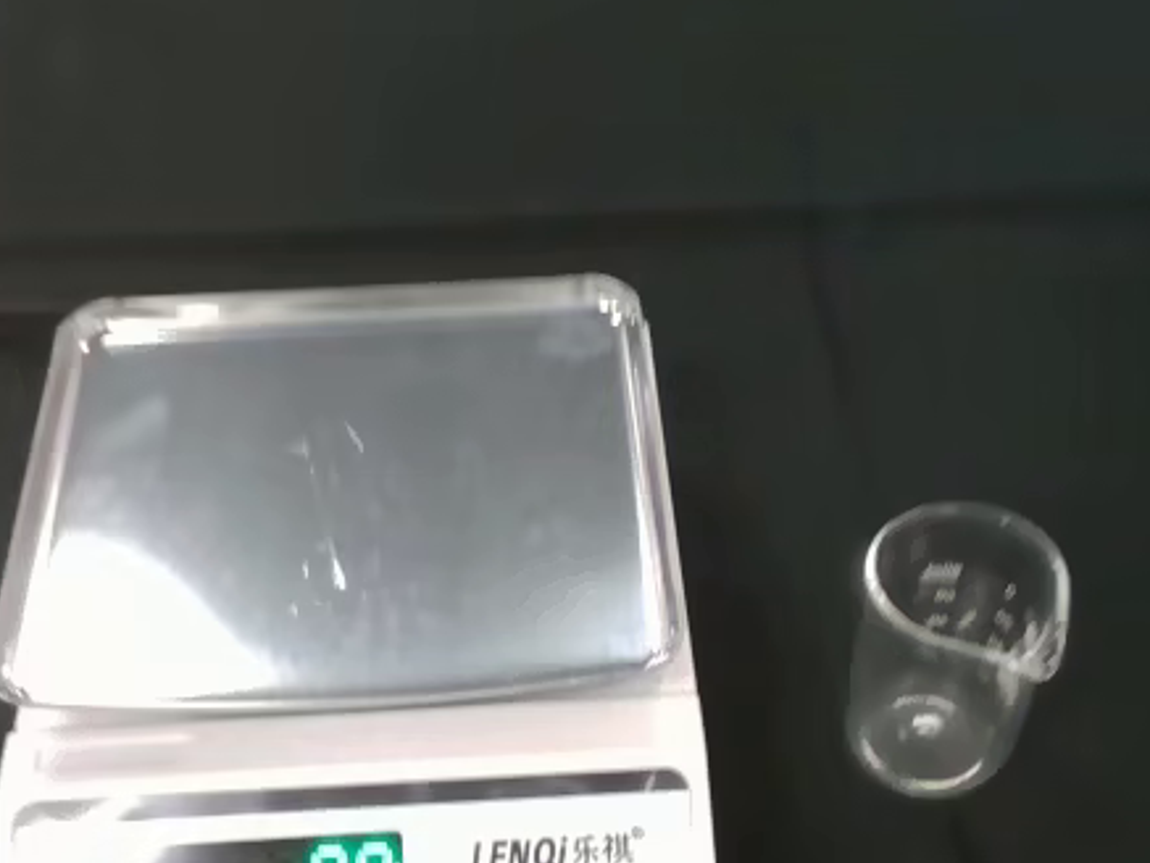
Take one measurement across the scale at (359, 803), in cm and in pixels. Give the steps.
Actual size ≈ 18.3 cm
Edges: (4, 699), (690, 659)
Size in the image = √((690 - 4)² + (699 - 659)²) = 687 px
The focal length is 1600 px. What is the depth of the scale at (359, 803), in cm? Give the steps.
Depth = focal length · actual size / size in the image = 1600 · 18.3 / 687 = 42.6 cm
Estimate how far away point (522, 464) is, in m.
0.469
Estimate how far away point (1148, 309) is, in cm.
60.9
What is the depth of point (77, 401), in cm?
48.7
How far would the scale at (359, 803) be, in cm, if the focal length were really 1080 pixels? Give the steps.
Depth = focal length · actual size / size in the image = 1080 · 18.3 / 687 = 28.8 cm
